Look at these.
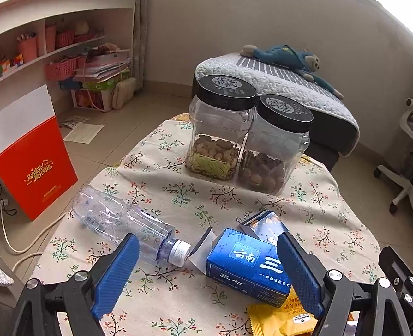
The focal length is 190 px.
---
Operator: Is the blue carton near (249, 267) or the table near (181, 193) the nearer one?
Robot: The blue carton
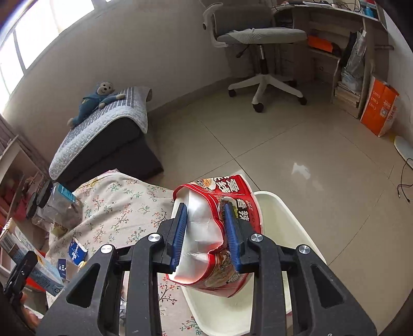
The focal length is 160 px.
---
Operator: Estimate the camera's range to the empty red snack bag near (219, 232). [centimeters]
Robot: 10.9 cm
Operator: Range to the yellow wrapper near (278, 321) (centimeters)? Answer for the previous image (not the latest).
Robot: 17.1 cm
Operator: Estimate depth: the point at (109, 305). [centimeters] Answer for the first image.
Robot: 6.2 cm
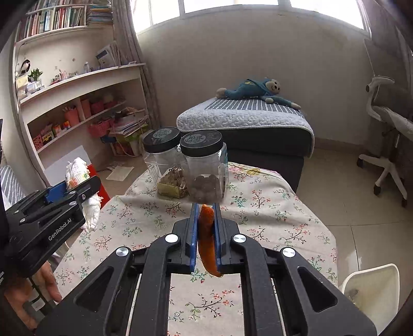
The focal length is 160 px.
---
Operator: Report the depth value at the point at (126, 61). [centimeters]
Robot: 98.3 cm
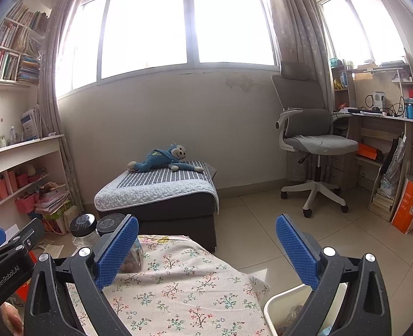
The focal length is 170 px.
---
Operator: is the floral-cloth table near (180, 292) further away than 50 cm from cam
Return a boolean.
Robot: False
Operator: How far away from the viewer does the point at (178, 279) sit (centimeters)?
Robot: 37.6 cm
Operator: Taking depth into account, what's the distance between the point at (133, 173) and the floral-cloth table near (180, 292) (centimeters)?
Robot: 75.6 cm
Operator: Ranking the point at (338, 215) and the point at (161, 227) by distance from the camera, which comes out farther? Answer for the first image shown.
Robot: The point at (338, 215)
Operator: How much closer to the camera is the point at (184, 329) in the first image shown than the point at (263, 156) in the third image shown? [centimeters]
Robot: 43.0 cm
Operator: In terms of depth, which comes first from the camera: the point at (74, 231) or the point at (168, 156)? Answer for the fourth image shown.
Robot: The point at (74, 231)
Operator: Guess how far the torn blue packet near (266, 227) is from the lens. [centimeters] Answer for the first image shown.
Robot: 27.2 cm
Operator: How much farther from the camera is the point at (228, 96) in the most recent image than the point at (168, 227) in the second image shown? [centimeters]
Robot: 112.0 cm
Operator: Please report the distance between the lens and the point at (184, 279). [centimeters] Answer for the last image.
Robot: 37.5 cm
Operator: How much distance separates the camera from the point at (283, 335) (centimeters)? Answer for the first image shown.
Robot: 15.2 cm
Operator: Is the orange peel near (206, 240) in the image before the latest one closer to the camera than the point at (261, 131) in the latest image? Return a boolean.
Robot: True
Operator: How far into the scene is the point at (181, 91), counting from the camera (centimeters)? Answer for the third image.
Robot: 117.9 cm
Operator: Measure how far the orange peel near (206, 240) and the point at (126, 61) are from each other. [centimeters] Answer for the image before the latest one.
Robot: 146.2 cm
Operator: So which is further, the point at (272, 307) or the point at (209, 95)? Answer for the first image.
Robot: The point at (209, 95)
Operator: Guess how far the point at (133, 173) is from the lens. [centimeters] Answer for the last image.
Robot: 93.7 cm
